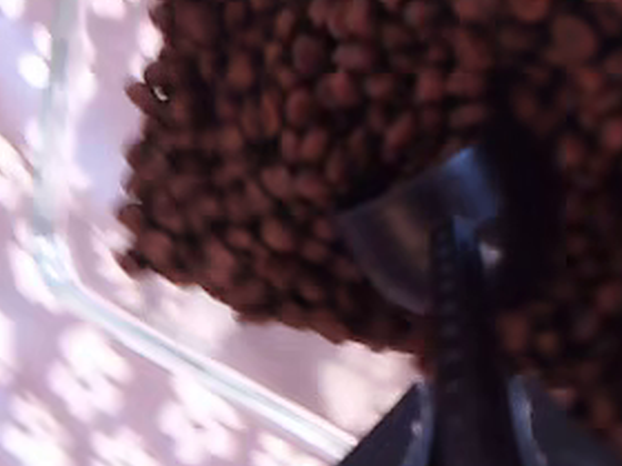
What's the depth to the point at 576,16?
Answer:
roughly 17.6 centimetres
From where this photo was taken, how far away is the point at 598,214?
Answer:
roughly 18.7 centimetres
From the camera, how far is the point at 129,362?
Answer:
roughly 35.1 centimetres
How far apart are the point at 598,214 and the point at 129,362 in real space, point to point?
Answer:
roughly 20.6 centimetres
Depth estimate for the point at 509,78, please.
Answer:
roughly 19.3 centimetres
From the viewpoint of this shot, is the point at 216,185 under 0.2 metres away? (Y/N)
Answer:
N
